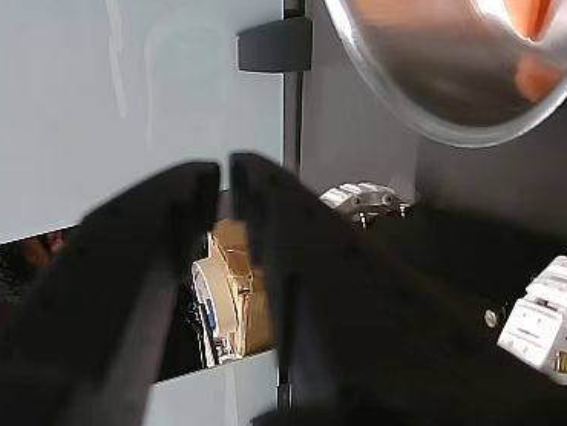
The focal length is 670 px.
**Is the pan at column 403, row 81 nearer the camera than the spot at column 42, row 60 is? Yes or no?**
yes

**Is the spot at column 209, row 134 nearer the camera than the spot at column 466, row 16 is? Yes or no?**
no

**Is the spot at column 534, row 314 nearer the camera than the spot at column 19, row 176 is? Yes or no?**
yes

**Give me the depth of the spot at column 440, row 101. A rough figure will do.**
about 302 millimetres

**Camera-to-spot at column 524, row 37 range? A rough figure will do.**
about 329 millimetres

